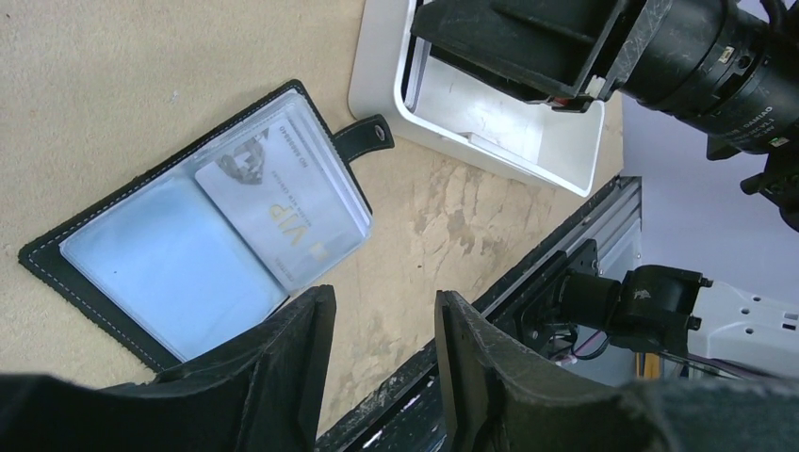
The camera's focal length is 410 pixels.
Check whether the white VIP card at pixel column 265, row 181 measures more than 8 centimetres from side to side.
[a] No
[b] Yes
a
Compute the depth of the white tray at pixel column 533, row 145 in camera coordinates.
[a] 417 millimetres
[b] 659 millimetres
a
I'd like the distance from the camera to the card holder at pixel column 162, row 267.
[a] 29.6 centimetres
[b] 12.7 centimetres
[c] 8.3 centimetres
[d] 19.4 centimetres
d
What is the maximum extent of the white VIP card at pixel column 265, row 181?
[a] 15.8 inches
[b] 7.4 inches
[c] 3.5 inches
c
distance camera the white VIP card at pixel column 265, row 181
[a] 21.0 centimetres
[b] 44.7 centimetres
a
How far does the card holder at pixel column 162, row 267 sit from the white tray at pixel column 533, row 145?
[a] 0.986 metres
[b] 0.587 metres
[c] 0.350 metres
c
